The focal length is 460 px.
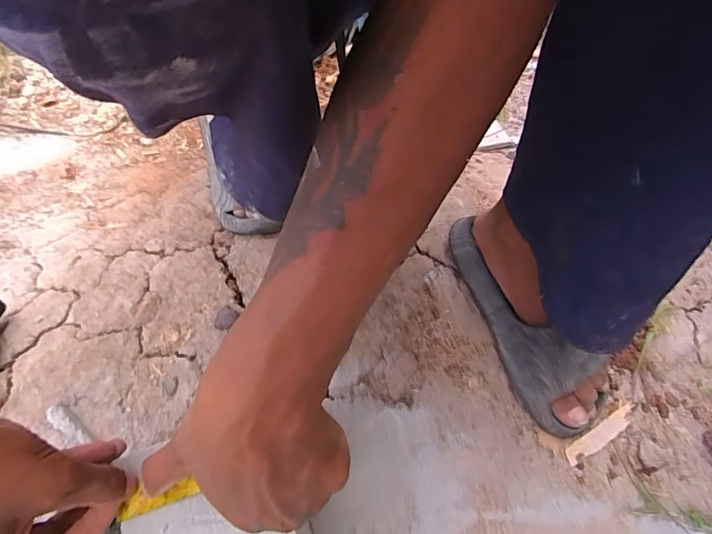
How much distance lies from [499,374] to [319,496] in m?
0.295

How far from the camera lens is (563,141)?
32.3cm

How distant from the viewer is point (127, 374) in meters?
0.441

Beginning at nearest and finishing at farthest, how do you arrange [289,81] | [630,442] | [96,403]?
[289,81] < [96,403] < [630,442]

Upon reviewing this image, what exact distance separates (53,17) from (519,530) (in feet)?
1.594

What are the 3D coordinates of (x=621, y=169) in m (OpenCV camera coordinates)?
(0.159, -0.058, 0.276)

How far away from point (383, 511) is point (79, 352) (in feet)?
1.057

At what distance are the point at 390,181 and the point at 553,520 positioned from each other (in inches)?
15.73

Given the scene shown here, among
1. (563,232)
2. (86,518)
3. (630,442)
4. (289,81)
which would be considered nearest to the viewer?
(289,81)

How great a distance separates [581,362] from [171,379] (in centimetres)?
39.2

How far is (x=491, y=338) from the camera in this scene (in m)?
0.497

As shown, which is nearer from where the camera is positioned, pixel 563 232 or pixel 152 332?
pixel 563 232

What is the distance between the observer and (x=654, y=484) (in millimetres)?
459

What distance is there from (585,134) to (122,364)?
441mm

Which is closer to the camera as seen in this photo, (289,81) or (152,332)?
(289,81)

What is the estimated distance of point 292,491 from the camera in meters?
0.235

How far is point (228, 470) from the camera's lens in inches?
8.61

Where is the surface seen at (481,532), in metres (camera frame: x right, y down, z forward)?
(0.114, 0.240, 0.417)

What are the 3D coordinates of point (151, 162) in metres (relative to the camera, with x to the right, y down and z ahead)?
(-0.299, -0.153, 0.673)

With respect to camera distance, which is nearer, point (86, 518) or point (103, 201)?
point (86, 518)

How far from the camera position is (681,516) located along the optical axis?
1.462 ft

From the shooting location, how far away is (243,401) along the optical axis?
0.663 ft

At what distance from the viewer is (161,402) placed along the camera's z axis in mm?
426
